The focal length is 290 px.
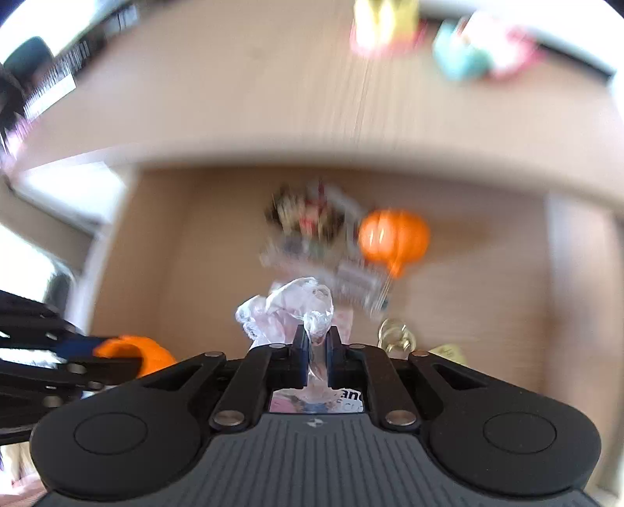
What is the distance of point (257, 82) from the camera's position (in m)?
0.167

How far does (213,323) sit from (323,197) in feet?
0.523

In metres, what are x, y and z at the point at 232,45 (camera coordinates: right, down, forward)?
(-0.073, -0.198, 0.195)

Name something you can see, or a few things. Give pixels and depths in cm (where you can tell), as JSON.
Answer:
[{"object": "whole round orange pumpkin", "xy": [394, 237], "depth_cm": 22.0}, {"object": "counter", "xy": [273, 97], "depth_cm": 16.1}, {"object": "metal key ring", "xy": [395, 331]}, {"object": "printed pink packet", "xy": [343, 401]}, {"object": "small dark-haired figurine", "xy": [302, 215], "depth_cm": 27.0}]

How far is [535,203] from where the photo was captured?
0.225m

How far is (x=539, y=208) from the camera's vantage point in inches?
8.78

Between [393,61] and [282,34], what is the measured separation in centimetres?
10.7

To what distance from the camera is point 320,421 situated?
57 millimetres

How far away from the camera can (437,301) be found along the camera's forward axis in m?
0.225

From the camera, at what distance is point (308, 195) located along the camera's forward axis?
27.7cm

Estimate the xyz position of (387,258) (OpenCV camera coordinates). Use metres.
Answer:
(0.058, -0.008, 0.227)

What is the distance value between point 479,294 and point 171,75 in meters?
0.340

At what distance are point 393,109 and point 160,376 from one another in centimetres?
16.6

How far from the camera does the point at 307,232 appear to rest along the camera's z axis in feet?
0.870

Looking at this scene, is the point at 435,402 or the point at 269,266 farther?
the point at 269,266

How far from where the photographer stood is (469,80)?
130mm

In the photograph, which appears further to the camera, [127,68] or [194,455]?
[127,68]
